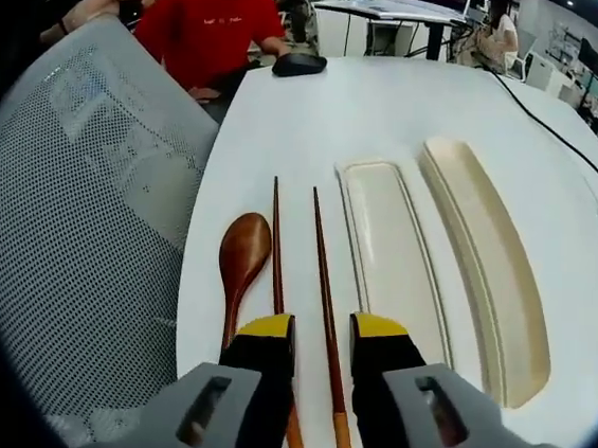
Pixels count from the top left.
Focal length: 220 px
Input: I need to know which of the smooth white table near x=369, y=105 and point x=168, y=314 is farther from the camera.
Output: The smooth white table near x=369, y=105.
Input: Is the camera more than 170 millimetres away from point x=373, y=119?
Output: Yes.
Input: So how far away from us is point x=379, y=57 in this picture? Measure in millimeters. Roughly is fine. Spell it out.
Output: Three hundred fifty-five millimetres.
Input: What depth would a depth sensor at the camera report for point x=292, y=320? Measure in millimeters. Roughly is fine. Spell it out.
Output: One hundred three millimetres.
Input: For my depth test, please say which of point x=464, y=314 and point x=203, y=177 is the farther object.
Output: Point x=203, y=177.
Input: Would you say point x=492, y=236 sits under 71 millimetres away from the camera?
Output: No.
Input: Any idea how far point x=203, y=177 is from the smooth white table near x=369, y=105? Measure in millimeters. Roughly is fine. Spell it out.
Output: Two hundred twenty-four millimetres.
